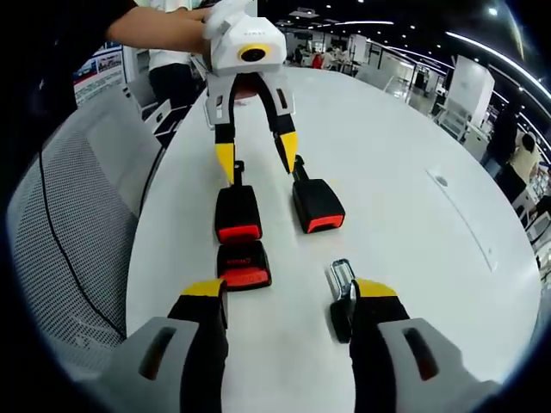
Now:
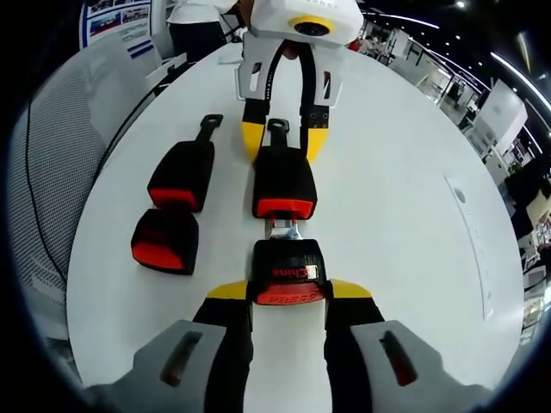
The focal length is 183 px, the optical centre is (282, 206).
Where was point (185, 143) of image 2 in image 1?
[227, 189]
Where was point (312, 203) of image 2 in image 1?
[342, 216]
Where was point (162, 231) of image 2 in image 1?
[244, 258]
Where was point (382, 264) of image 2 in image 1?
[395, 243]
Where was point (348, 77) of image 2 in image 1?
[323, 99]
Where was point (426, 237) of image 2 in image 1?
[421, 217]
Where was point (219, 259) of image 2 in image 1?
[287, 269]
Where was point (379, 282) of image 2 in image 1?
[396, 256]
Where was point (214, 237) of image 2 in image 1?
[277, 255]
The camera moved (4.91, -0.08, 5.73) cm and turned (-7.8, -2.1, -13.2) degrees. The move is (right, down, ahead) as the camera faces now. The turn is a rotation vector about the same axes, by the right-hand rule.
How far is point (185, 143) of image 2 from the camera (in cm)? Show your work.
Same point in image 1: (227, 189)
Lens distortion: too large to triangulate
Depth ≈ 16.1 cm
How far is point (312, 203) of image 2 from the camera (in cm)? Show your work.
Same point in image 1: (342, 216)
Lens distortion: small
With the camera's turn undone = (342, 216) rotated by (7.8, 2.1, 13.2) degrees = (348, 206)
Parallax in x = 348 - 312 = 36 px
Pixels from centre = 348 - 282 = 66 px
Depth = (focal length × move right - pixels from centre × move ahead) / parallax = (183 × 4.91 - 66 × 5.73) / 36 = (898.53 - 378.18) / 36 = 520.35 / 36 = 14.5 cm
